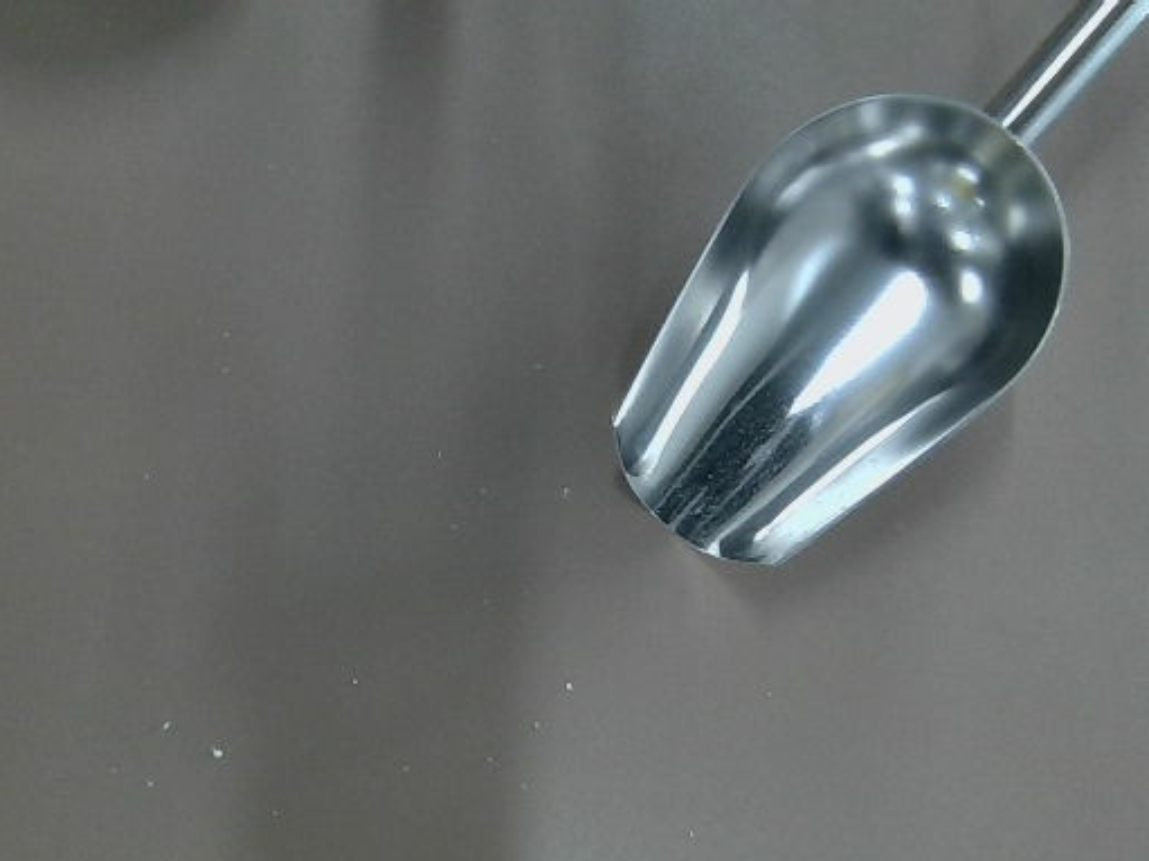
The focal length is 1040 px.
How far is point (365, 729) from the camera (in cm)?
33.9
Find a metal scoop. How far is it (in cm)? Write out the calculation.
Position in the image: (873, 291)
Edge pixels: (786, 139), (1020, 373)
Size in the image = √((1020 - 786)² + (373 - 139)²) = 331 px
Physical size ≈ 9.4 cm
Depth = focal length × physical size / size in the image = 1040 × 9.4 / 331 = 29.5 cm
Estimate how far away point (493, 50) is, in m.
0.34
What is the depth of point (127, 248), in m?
0.35
